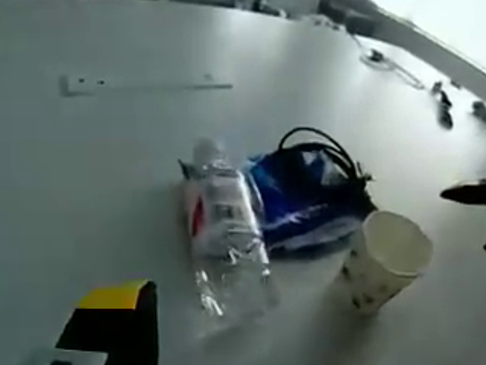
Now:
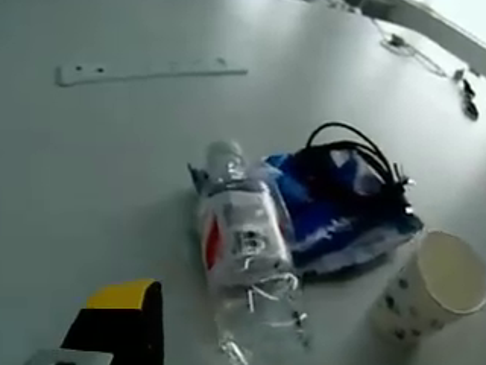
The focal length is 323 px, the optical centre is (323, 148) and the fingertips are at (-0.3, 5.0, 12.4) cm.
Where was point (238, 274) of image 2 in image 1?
[218, 243]
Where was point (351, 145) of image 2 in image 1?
[319, 146]
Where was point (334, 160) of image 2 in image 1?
[304, 159]
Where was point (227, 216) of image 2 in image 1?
[209, 196]
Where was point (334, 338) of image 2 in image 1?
[300, 303]
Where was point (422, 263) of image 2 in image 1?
[368, 234]
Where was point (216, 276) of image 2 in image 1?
[199, 242]
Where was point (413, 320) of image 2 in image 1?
[364, 285]
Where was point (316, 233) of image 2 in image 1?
[285, 217]
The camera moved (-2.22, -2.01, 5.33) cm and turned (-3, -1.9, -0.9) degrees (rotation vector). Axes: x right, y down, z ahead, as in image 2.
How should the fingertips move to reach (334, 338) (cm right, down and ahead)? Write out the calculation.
Same point in image 1: (300, 303)
Lens distortion: too large to triangulate
Depth: about 21.0 cm
Right of the camera: about 0.9 cm
Down from the camera: about 14.1 cm
From the fingertips = (right, down, depth) - fingertips = (0.9, 14.1, 21.0) - (-0.3, 5.0, 12.4) = (1.2, 9.1, 8.6) cm
Would the fingertips close on that exact spot? no
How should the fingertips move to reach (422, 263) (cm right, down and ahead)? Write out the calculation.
Same point in image 1: (368, 234)
Lens distortion: too large to triangulate
Depth: about 20.5 cm
Right of the camera: about 6.9 cm
Down from the camera: about 7.9 cm
From the fingertips = (right, down, depth) - fingertips = (6.9, 7.9, 20.5) - (-0.3, 5.0, 12.4) = (7.2, 2.9, 8.1) cm
Would the fingertips close on that exact spot? no
